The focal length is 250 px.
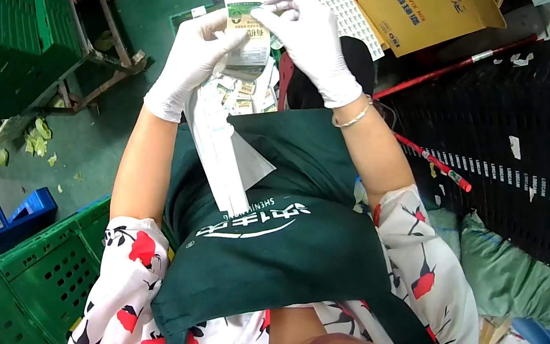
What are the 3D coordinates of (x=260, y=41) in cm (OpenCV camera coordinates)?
(-1.3, -16.5, 29.1)

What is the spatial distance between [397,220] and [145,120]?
349 millimetres

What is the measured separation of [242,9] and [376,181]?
0.302 meters

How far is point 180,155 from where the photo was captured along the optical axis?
497 millimetres

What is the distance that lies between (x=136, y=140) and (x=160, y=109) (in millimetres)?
58

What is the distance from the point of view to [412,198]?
32.5 cm

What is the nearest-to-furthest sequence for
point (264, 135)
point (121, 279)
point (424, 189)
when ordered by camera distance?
point (121, 279)
point (264, 135)
point (424, 189)

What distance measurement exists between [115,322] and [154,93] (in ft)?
0.855

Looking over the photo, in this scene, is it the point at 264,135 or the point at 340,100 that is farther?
the point at 264,135

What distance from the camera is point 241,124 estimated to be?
19.87 inches

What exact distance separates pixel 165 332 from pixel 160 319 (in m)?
0.015

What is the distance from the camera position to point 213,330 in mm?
190

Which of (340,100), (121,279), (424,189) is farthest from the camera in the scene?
(424,189)

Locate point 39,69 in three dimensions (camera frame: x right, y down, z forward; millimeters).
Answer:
(-601, -257, 390)

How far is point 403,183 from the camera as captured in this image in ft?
1.153

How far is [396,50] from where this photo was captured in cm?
69.9

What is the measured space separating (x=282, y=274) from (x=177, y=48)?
27.3 cm

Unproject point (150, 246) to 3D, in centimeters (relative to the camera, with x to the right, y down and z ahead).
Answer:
(-14.8, 9.6, 27.2)

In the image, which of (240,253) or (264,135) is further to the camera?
(264,135)

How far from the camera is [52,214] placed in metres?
1.036

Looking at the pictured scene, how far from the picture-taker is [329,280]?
22.0 cm

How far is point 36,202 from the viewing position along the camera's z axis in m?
0.980

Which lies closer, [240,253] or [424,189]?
[240,253]
